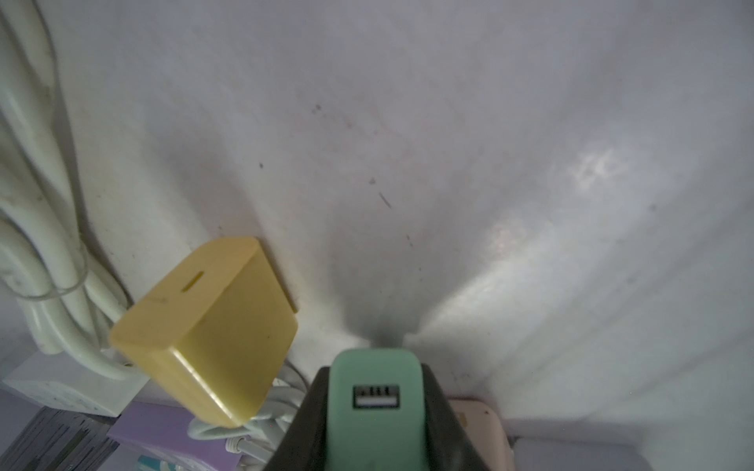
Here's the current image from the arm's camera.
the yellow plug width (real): 48 mm
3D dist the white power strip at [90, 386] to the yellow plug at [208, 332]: 214 mm
